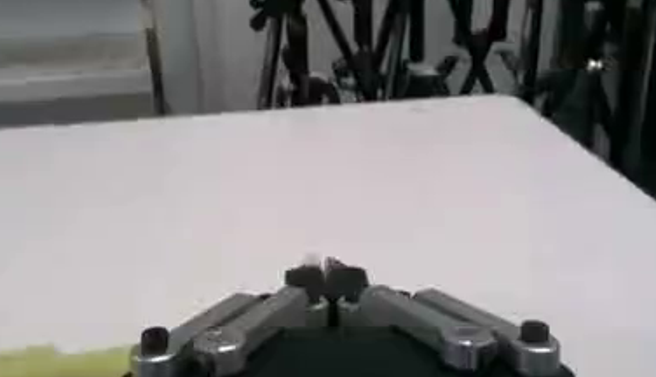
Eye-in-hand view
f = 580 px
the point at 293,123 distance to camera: 607 mm.
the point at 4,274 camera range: 368 mm.
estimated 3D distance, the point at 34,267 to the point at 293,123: 305 mm.
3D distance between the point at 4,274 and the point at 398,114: 398 mm.
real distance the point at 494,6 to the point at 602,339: 1208 mm.
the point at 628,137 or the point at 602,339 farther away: The point at 628,137.
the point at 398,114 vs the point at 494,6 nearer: The point at 398,114.
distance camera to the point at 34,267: 373 mm.
